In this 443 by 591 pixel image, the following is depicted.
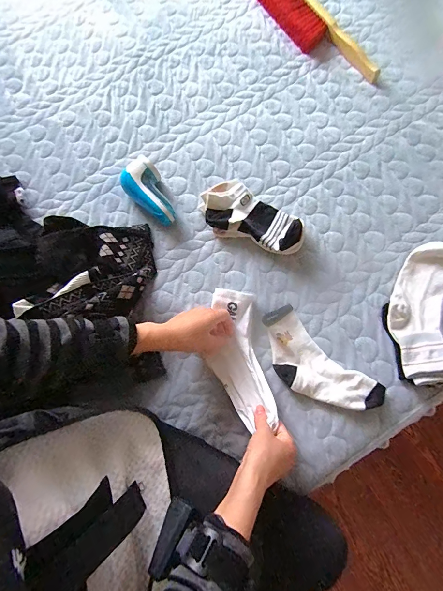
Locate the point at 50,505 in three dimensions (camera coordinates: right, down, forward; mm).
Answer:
(-157, 194, 307)

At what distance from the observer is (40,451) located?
35.2 cm

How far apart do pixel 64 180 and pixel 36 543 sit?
0.576 meters

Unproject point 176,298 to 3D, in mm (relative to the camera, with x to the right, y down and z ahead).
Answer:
(-77, 5, 561)

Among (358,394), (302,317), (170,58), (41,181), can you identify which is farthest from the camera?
(170,58)

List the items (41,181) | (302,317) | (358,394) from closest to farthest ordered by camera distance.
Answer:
(358,394) → (302,317) → (41,181)

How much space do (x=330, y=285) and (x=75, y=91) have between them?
670 mm

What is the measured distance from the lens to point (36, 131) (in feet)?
2.136

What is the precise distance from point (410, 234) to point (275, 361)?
34.1cm

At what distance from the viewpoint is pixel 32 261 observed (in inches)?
20.73

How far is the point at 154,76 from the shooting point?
2.209 ft

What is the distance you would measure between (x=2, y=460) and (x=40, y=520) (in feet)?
0.247

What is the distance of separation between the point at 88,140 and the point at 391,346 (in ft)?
2.290

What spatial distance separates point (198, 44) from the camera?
2.274 feet

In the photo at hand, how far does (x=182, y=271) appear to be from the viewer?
22.75 inches

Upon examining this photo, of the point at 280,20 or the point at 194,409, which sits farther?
the point at 280,20

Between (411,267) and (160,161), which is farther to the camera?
(160,161)

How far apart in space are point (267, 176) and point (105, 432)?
1.681ft

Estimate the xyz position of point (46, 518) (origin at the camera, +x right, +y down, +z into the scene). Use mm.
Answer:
(-154, 197, 295)

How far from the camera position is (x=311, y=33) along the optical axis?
666mm

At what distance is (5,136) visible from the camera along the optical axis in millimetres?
649

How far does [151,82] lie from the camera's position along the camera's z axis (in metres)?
0.669

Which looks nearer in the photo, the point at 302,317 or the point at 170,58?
the point at 302,317
